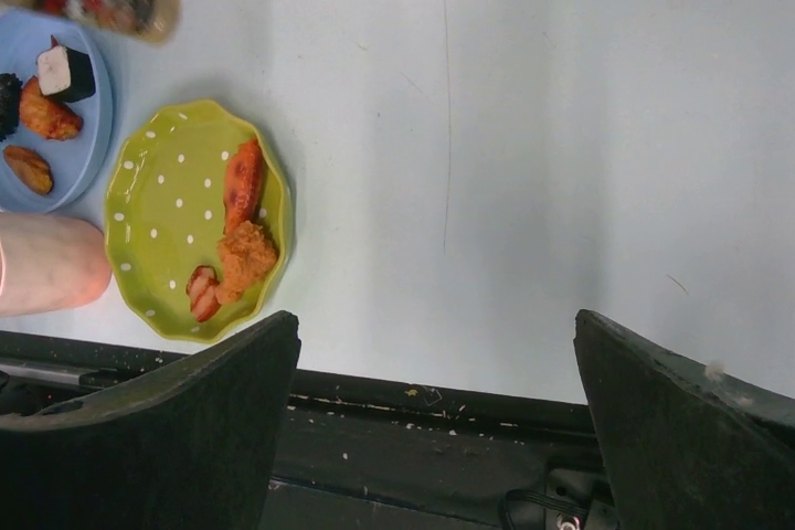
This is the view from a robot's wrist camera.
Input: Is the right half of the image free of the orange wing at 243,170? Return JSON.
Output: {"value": "yes"}
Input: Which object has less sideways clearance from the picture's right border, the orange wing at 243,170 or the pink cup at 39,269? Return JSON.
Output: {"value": "the orange wing"}
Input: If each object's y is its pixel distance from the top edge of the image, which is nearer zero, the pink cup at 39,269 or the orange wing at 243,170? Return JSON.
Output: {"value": "the orange wing"}
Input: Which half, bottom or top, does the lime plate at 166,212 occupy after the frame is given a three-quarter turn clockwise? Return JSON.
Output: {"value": "bottom"}
